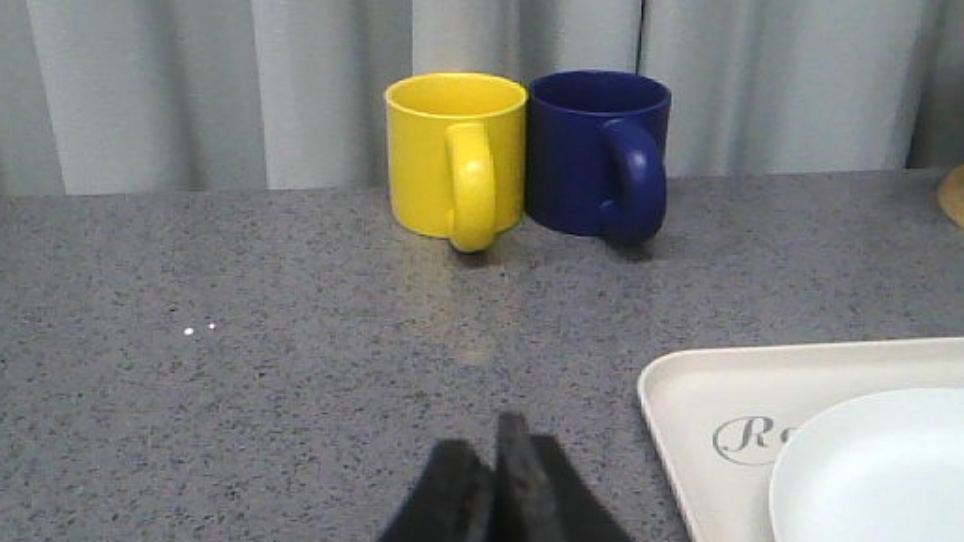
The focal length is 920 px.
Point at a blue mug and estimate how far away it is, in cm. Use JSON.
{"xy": [595, 122], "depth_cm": 53.7}
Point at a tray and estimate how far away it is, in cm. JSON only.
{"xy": [721, 406], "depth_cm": 42.3}
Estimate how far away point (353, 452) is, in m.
0.396
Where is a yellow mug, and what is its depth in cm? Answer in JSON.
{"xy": [454, 124], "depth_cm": 53.2}
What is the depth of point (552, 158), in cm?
56.6
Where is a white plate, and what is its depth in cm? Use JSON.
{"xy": [929, 509], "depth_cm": 36.4}
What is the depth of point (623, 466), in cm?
38.9
